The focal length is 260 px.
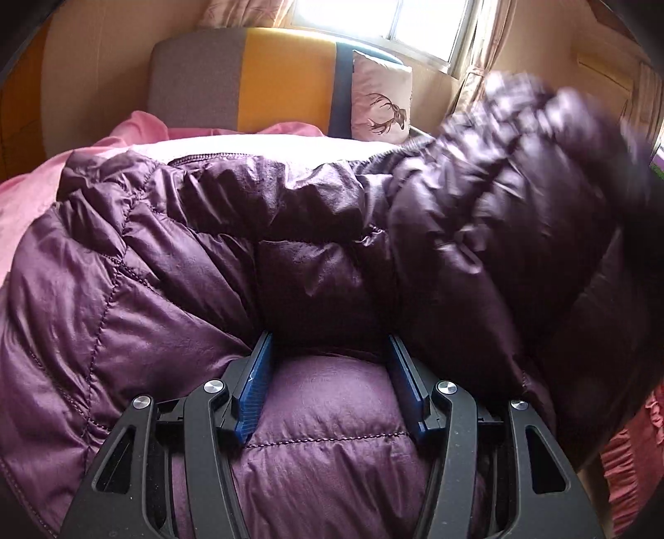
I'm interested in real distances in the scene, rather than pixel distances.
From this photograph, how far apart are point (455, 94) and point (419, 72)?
331 mm

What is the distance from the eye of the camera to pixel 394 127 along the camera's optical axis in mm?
975

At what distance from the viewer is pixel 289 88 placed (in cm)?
83.2

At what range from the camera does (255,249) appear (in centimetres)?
10.9

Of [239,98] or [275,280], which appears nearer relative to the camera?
[275,280]

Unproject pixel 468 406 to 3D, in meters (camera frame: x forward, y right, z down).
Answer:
(0.062, 0.041, 0.039)

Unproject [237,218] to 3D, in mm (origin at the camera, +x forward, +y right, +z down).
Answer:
(107, -43, -26)

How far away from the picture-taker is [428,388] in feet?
0.248

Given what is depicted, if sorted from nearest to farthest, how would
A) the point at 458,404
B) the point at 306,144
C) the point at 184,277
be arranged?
1. the point at 458,404
2. the point at 184,277
3. the point at 306,144

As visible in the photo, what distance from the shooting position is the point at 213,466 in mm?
42

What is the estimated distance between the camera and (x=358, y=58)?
79.3 cm

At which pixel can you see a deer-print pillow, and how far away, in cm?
(380, 99), 88.9 cm

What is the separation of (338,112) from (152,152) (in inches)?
35.57

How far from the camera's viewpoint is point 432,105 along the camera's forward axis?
4.531ft

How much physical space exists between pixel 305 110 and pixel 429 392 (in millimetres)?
1132

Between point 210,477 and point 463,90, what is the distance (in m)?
2.023

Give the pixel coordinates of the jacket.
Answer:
(530, 174)

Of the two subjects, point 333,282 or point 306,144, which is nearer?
point 333,282

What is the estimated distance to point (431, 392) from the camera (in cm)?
7.4

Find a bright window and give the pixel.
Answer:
[385, 20]
